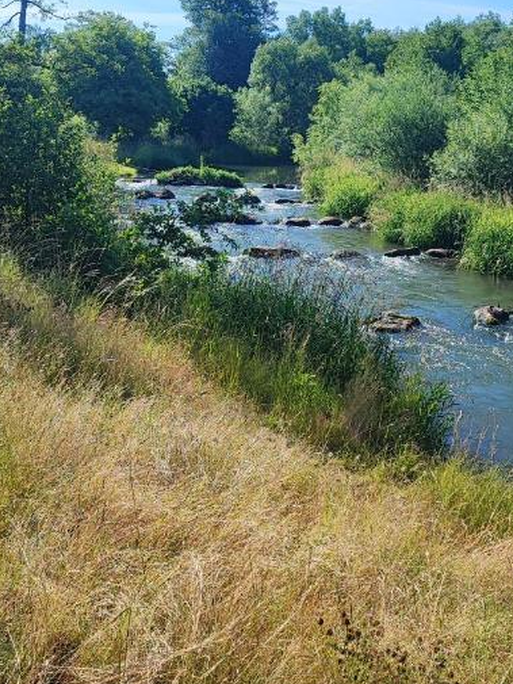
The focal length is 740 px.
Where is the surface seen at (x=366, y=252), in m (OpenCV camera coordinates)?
(3.56, -2.94, 24.07)

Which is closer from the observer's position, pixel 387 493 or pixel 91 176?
pixel 387 493

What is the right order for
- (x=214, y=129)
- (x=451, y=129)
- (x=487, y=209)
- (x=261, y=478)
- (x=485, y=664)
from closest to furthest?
(x=485, y=664) → (x=261, y=478) → (x=487, y=209) → (x=451, y=129) → (x=214, y=129)

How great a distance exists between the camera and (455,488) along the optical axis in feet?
21.6

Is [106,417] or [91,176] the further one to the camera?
[91,176]

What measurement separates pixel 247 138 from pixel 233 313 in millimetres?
60275

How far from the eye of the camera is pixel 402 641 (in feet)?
10.9

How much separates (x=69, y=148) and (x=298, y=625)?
1057cm

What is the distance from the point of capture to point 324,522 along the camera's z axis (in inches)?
190

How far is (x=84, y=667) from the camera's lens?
9.96ft

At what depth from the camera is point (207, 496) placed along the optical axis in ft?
15.3

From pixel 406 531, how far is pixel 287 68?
7600 centimetres

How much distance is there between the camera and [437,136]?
114ft

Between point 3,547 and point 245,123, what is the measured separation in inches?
2644

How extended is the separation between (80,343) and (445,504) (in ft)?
12.4

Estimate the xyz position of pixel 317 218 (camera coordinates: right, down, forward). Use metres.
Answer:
(2.58, -5.27, 31.32)

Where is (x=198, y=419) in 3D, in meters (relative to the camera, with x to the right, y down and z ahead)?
(-0.49, 0.63, 6.26)

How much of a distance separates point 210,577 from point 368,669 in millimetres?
830

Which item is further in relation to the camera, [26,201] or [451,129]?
[451,129]

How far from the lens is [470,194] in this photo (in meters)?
28.9

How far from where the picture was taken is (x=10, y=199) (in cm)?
1212

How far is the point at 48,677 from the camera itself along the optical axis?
2.97 meters

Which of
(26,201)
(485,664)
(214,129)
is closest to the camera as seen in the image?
(485,664)
